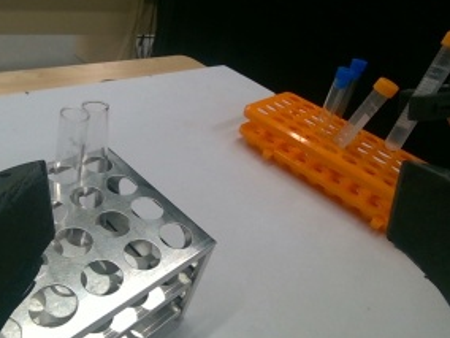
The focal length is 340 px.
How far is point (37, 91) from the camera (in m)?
0.417
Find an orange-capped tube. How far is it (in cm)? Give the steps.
Location: (385, 89)
Opposite edges: (336, 141), (391, 81)
Apparent size = sqrt((391 - 336)^2 + (141 - 81)^2) = 81 px
Real size: about 8.0 cm
Distance = focal length * real size / apparent size = 340 * 8.0 / 81 = 33.6 cm
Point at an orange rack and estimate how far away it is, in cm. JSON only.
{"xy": [352, 172], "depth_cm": 35.0}
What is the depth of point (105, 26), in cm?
173.4
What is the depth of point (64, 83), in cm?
49.5
